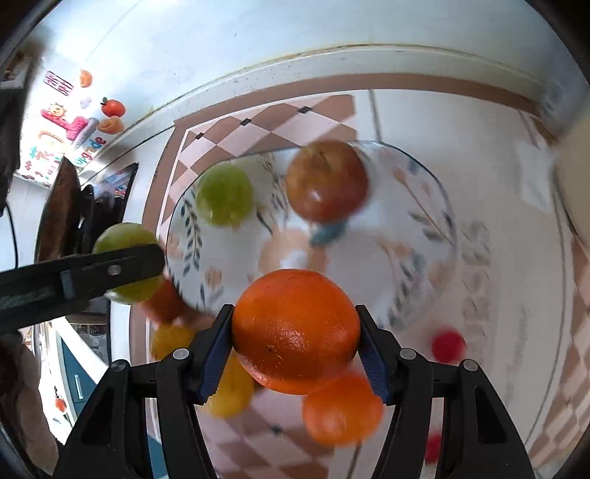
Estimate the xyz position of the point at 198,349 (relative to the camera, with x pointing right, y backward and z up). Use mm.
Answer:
(-35, -74, -37)

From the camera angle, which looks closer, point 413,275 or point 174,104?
point 413,275

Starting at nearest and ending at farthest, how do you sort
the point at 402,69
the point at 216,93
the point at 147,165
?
the point at 402,69, the point at 216,93, the point at 147,165

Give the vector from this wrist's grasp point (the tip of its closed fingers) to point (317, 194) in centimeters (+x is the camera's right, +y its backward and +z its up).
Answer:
(1.4, -1.8, 7.3)

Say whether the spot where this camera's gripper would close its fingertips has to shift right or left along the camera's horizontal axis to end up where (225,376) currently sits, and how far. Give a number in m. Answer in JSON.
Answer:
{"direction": "left", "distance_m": 0.056}

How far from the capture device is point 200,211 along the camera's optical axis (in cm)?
19.0

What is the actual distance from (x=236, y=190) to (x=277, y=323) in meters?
0.133

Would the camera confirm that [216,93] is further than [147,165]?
No

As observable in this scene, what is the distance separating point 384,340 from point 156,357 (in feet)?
0.664

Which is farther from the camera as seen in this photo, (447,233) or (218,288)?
(218,288)

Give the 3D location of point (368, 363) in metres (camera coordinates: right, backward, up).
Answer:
(0.030, -0.081, -0.046)

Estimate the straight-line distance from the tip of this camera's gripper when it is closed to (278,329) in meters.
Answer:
0.047

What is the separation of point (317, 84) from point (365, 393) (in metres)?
0.338

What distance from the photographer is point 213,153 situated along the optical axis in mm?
272

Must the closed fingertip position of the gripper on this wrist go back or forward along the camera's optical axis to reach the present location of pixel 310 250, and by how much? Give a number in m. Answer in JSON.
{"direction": "forward", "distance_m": 0.066}

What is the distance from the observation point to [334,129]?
22.0cm

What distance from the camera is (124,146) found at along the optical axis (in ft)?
1.211

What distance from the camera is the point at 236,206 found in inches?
7.32

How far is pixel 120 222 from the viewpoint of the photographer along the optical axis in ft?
1.073

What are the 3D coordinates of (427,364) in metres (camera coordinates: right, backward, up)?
(0.045, -0.061, -0.039)

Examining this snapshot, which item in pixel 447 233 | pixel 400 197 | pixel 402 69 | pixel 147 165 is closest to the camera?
pixel 447 233

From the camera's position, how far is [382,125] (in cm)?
20.3

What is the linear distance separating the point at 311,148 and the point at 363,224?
0.249 ft

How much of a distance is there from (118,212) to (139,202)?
0.078m

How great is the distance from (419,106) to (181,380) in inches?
11.95

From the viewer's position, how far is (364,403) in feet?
0.411

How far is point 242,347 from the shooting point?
3.50 inches
